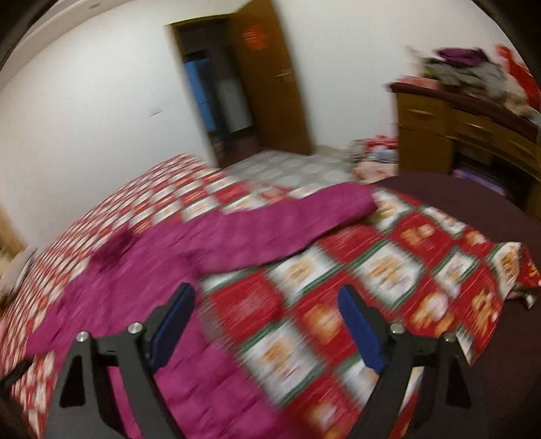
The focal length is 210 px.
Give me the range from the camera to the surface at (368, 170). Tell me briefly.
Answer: 1249mm or so.
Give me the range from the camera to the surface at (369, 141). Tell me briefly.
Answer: 1351mm or so.
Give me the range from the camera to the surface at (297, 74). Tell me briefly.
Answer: 1587mm or so.
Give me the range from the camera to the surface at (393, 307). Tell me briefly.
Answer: 198mm or so.
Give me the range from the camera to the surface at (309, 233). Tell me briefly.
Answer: 331mm or so.
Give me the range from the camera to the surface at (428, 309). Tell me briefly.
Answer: 171mm or so.
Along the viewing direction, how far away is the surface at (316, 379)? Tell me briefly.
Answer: 170mm from the camera.
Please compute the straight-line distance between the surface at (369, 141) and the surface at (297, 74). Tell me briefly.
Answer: About 999mm apart.
